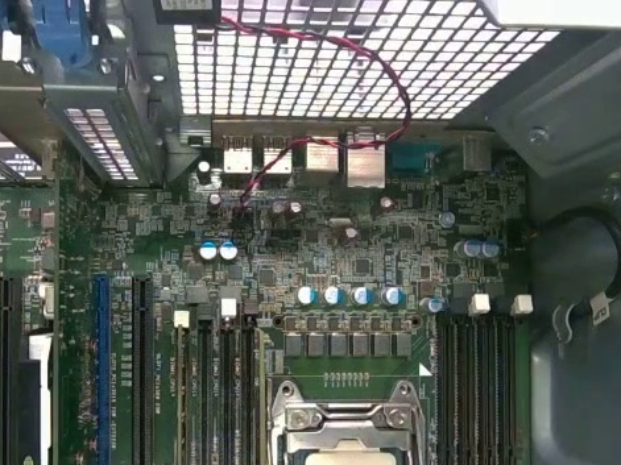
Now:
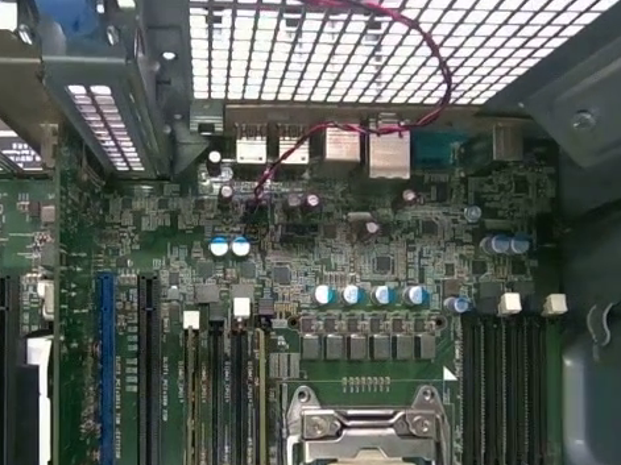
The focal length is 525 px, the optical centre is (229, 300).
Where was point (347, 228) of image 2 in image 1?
[328, 233]
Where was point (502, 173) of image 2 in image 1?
[475, 181]
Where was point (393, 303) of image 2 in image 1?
[371, 303]
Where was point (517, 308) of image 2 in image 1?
[486, 308]
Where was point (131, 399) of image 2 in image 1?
[125, 393]
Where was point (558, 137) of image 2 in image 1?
[519, 150]
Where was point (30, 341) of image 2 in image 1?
[32, 339]
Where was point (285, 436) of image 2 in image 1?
[270, 428]
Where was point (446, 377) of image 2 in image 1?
[421, 373]
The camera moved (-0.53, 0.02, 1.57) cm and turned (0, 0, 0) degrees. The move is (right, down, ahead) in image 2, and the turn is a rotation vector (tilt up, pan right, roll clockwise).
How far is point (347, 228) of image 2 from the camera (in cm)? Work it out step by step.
Same point in image 1: (328, 233)
Lens distortion: small
Corrected for the turn = (328, 233) rotated by (0, 0, 0) degrees = (328, 233)
Disparity in x = 328 - 347 = -19 px
Pixels from centre = 328 - 229 = 99 px
Depth = (focal length × move right - pixels from centre × move ahead) / disparity = (525 × (-0.53) - 99 × 1.57) / (-19) = (-278.25 - 155.43) / (-19) = -433.68 / (-19) = 22.8 cm
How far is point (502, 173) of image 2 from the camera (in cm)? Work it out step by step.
Same point in image 1: (475, 181)
Lens distortion: small
Corrected for the turn = (475, 181) rotated by (0, 0, 0) degrees = (475, 181)
Disparity in x = 475 - 502 = -27 px
Pixels from centre = 475 - 229 = 246 px
Depth = (focal length × move right - pixels from centre × move ahead) / disparity = (525 × (-0.53) - 246 × 1.57) / (-27) = (-278.25 - 386.22) / (-27) = -664.47 / (-27) = 24.6 cm
